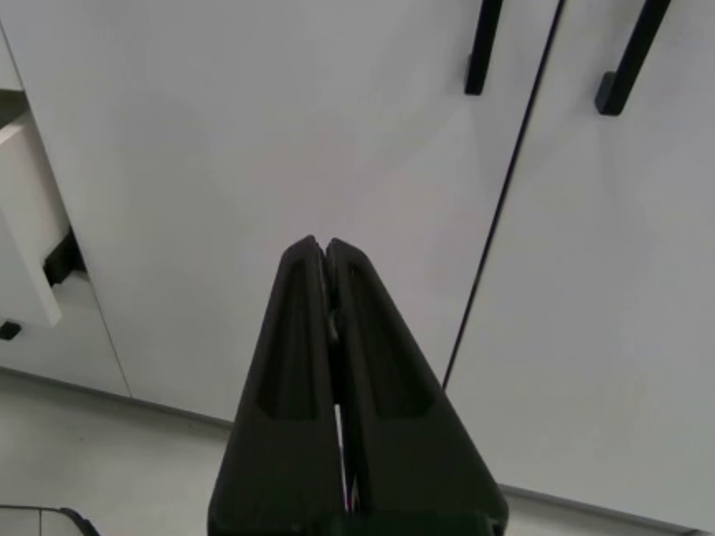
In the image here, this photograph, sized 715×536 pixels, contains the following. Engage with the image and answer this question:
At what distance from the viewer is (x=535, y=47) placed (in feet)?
1.049

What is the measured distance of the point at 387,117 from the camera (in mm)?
366

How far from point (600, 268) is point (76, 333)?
0.560 m

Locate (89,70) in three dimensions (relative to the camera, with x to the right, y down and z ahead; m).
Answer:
(-0.200, -0.149, 0.384)

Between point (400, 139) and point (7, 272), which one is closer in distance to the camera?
point (400, 139)

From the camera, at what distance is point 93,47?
0.372 metres

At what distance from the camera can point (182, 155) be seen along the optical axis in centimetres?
41.8

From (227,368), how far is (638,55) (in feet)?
1.554

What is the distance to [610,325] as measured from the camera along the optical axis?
444 millimetres

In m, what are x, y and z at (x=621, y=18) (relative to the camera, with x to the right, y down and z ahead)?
(0.139, -0.133, 0.305)

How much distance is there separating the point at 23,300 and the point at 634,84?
0.530m

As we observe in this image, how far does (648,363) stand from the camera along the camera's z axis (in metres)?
0.462

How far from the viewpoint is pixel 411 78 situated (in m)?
0.346

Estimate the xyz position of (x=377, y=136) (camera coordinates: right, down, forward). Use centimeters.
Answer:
(1.3, -9.0, 37.6)

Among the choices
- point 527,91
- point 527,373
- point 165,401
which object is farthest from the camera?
point 165,401

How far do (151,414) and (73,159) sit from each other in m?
0.469

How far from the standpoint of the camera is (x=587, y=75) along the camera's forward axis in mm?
326

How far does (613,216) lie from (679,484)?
1.082 ft

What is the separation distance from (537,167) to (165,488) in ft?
2.056

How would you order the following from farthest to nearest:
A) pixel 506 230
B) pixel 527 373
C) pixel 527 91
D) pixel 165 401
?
1. pixel 165 401
2. pixel 527 373
3. pixel 506 230
4. pixel 527 91

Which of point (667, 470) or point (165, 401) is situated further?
point (165, 401)

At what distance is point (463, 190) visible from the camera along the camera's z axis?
0.391m

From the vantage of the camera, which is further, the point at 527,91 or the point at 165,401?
the point at 165,401
